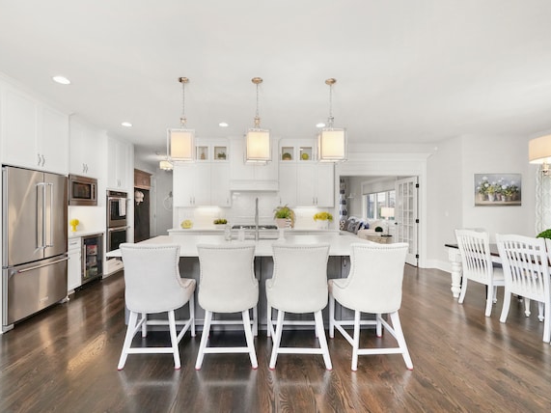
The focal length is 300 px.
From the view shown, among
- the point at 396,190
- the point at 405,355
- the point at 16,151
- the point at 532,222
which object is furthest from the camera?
the point at 396,190

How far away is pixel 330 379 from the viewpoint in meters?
2.16

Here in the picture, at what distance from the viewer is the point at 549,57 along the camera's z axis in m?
2.64

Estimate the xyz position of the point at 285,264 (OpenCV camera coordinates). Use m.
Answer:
(0.07, 0.44, 2.24)

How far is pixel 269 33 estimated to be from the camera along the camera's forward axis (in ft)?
7.22

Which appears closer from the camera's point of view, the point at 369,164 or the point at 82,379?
the point at 82,379

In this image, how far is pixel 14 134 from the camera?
297 cm

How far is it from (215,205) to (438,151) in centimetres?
457

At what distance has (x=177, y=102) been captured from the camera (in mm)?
3631

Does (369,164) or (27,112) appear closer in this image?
(27,112)

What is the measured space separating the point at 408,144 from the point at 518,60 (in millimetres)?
3569

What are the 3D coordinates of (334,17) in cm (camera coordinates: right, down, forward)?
(40, -129, 204)

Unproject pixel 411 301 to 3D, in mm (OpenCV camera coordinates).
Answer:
(1798, 1262, 4012)

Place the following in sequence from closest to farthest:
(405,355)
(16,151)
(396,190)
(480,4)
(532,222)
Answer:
(480,4) < (405,355) < (16,151) < (532,222) < (396,190)

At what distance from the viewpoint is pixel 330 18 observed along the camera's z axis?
205 cm

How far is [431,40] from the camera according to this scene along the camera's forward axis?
2.33m

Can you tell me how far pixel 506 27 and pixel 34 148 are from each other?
4512 mm

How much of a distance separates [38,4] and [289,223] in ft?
9.64

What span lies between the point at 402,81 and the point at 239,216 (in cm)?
375

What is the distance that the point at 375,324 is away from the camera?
3.05m

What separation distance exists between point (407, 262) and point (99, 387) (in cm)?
627

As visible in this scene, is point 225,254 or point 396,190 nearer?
point 225,254

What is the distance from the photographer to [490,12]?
2015 millimetres
